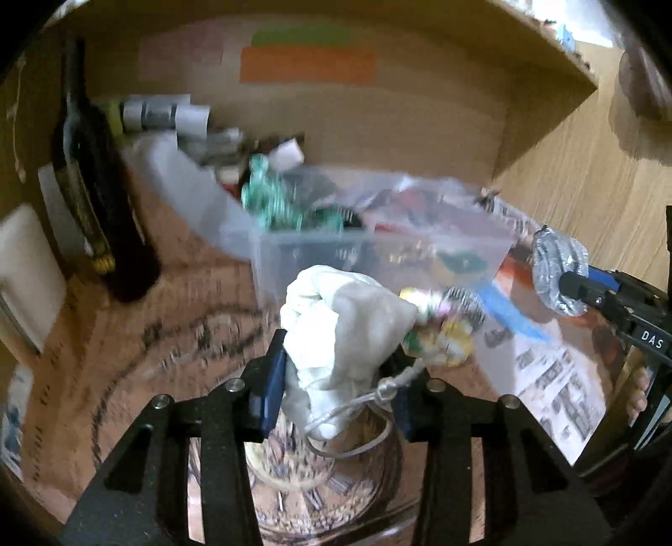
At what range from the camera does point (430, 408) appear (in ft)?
0.226

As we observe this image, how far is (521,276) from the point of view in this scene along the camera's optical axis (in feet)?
0.963

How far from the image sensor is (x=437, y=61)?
31.3 centimetres

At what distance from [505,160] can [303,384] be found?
1.906 ft

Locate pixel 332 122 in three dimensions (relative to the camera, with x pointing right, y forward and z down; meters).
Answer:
(-0.005, 0.367, -0.241)

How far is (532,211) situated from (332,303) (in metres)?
0.502

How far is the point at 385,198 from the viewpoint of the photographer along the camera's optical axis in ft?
1.357

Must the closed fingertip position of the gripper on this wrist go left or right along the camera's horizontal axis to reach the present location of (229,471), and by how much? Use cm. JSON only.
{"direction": "left", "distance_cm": 2.4}

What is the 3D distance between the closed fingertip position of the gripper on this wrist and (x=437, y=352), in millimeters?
97

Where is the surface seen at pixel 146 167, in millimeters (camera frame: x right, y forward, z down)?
(-199, 201, -109)

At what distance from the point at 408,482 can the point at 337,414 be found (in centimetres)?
9.2

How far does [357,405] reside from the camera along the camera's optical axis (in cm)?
8.2

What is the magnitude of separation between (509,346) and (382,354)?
191 mm

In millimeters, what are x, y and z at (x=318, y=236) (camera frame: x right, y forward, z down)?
(-12, 182, -24)

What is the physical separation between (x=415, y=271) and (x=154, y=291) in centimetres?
26.2

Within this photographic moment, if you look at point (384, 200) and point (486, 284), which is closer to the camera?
point (486, 284)

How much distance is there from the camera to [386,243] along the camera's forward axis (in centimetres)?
19.6

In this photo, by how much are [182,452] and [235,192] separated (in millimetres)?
306

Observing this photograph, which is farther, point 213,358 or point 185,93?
point 185,93

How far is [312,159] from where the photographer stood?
0.402m

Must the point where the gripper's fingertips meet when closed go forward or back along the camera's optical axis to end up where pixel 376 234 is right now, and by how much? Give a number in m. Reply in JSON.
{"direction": "forward", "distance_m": 0.062}

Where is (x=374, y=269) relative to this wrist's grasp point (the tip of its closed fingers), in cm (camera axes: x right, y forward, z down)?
(3.2, 8.4, -3.7)

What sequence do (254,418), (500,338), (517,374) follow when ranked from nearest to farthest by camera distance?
1. (254,418)
2. (517,374)
3. (500,338)

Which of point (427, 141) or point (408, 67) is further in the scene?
point (427, 141)

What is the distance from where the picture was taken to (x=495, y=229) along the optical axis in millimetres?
247

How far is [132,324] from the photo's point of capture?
0.609ft

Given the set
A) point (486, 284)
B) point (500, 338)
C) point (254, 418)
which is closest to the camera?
point (254, 418)
